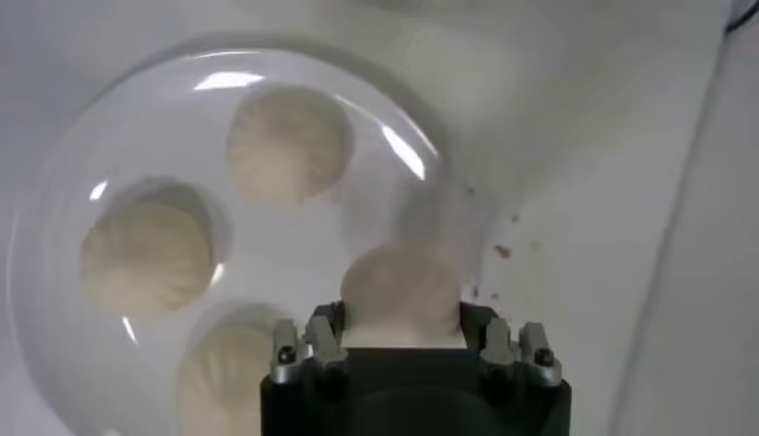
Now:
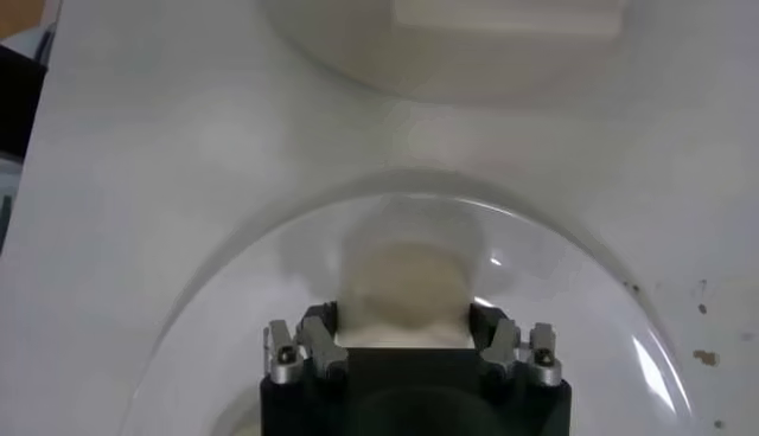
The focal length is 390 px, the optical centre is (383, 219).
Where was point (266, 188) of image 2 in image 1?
[199, 23]
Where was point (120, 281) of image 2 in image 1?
[53, 53]
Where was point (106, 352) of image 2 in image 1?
[30, 105]
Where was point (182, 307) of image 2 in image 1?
[104, 92]
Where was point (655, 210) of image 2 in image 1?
[485, 147]
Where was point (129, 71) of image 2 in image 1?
out of view
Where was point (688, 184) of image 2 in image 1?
[514, 137]
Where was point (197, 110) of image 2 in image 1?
out of view
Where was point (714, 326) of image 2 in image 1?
[489, 235]
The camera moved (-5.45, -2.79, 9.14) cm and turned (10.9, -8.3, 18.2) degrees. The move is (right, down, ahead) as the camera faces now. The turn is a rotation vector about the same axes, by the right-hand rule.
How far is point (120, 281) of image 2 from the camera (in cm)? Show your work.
In image 1: (53, 53)
Lens distortion: small
With the camera's turn undone = (53, 53) rotated by (-10.9, 8.3, -18.2) degrees = (130, 232)
Parallax in y = 232 - 281 = -49 px
Pixels from centre = 232 - 219 = 13 px
Depth = (focal length * move down - pixels from centre * move ahead) / parallax = (390 * (-2.79) - 13 * 9.14) / (-49) = (-1088.1 - 118.82) / (-49) = -1206.92 / (-49) = 24.6 cm
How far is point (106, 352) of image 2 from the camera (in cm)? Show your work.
In image 1: (30, 105)
Lens distortion: small
With the camera's turn undone = (30, 105) rotated by (-10.9, 8.3, -18.2) degrees = (119, 282)
Parallax in y = 282 - 352 = -70 px
Pixels from centre = 282 - 219 = 63 px
Depth = (focal length * move down - pixels from centre * move ahead) / parallax = (390 * (-2.79) - 63 * 9.14) / (-70) = (-1088.1 - 575.82) / (-70) = -1663.92 / (-70) = 23.8 cm
